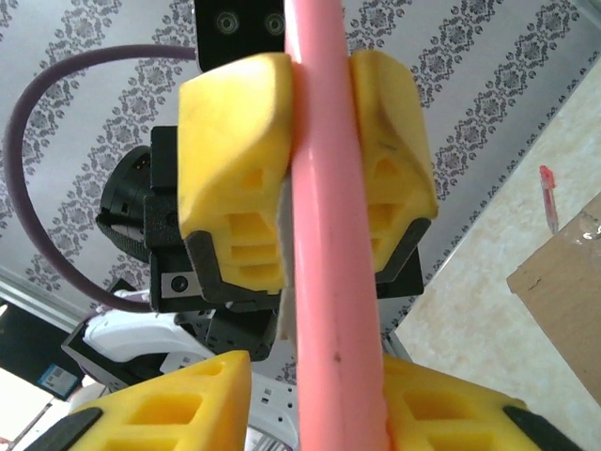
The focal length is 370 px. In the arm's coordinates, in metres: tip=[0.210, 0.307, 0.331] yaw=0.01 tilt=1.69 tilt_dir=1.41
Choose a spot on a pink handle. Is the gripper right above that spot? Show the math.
Pink handle: pixel (341, 366)
Going straight down, the gripper lands: below the image
Gap right in the image ≈ 0.024 m
Gap up in the image ≈ -0.038 m (as if seen from straight overhead; perspective puts the point's pixel above the landing spot)
Image right, in the arm's axes = (cos(yaw), sin(yaw)) = (cos(0.01), sin(0.01)) = (1.000, 0.010)
Image up, in the arm's axes = (-sin(yaw), cos(yaw)) = (-0.010, 1.000)
Move = gap right × image right + gap up × image up = 0.024 × (1.000, 0.010) + (-0.038) × (-0.010, 1.000) = (0.024, -0.038) m
New position = tip + move = (0.210, 0.307) + (0.024, -0.038) = (0.234, 0.269) m
Length of the move = √(0.024² + (-0.038)²) = 0.045 m
Lined up (within 0.02 m)? 0.045 ≥ 0.02, so no
